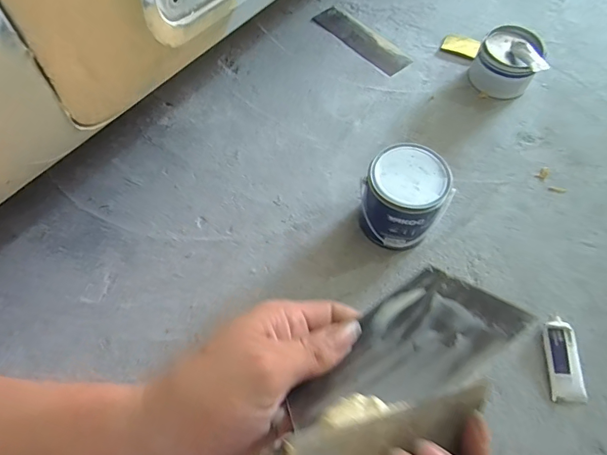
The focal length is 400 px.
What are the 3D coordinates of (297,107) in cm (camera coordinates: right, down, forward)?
(-1.5, -29.9, 101.0)

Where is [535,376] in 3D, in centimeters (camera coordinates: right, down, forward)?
(39.5, 25.4, 68.3)

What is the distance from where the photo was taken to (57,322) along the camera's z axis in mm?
734

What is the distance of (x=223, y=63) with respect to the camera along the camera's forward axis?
107.8cm

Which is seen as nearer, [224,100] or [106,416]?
[106,416]

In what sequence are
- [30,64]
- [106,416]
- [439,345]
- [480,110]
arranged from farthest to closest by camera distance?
1. [480,110]
2. [30,64]
3. [439,345]
4. [106,416]

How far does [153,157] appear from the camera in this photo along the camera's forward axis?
931 millimetres

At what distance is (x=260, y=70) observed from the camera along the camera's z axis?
1071 mm

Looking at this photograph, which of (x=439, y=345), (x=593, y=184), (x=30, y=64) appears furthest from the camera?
(x=593, y=184)

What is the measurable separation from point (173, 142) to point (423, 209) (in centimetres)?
60.3

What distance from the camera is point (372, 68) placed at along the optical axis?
106.6cm

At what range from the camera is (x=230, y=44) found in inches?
43.91

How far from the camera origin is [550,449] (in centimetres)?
64.0

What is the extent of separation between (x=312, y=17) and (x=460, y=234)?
0.76m

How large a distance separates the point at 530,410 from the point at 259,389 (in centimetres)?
65.7

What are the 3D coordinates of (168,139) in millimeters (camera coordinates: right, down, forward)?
(-321, -208, 959)

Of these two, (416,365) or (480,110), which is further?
(480,110)

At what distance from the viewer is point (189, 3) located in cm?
57.6

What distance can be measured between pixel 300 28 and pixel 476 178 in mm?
652

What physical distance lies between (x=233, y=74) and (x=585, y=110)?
2.896 ft

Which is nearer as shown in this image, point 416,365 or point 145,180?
point 416,365

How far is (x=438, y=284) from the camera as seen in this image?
0.25 metres

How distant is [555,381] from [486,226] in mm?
308
